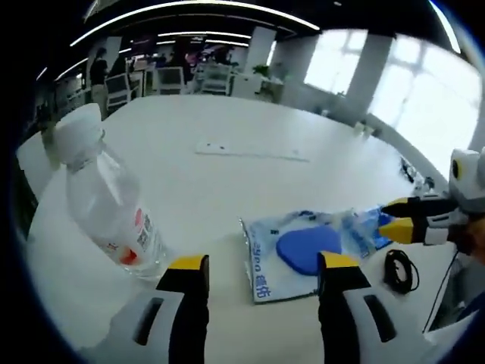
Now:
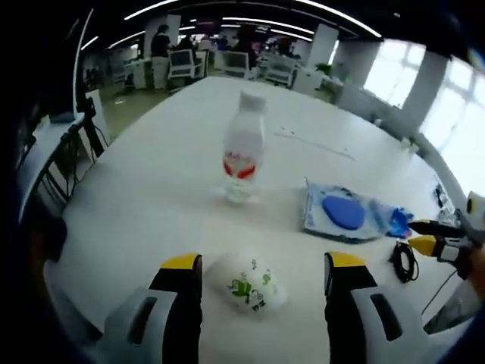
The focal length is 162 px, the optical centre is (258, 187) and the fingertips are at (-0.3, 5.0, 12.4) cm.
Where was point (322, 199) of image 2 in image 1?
[275, 242]
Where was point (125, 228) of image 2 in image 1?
out of view
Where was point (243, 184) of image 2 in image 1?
[139, 268]
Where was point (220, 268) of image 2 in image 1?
out of view
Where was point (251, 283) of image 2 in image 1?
out of view
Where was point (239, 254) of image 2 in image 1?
out of view
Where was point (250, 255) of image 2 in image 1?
out of view
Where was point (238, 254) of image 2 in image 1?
out of view
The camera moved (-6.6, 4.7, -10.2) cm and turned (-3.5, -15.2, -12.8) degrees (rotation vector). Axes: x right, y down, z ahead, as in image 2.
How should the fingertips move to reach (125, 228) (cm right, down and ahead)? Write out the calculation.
Match in image 1: out of view, so can't triangulate
Depth by eye ~ 19.1 cm
Right of the camera ~ -21.9 cm
Down from the camera ~ 6.8 cm
Offset = (right, down, depth) - fingertips = (-21.9, 6.8, 19.1) - (-0.3, 5.0, 12.4) = (-21.6, 1.8, 6.7) cm
Between the fingers? no
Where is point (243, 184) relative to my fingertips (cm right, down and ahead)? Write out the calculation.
Match in image 1: (139, 268)
Lens distortion: too large to triangulate
Depth by eye ~ 23.0 cm
Right of the camera = (x - centre x) * depth / focal length = (243 - 258) * 23.0 / 162 = -2.1 cm
Down from the camera = (y - centre y) * depth / focal length = (184 - 187) * 23.0 / 162 = -0.4 cm
Offset = (right, down, depth) - fingertips = (-2.1, -0.4, 23.0) - (-0.3, 5.0, 12.4) = (-1.8, -5.4, 10.6) cm
Between the fingers? no
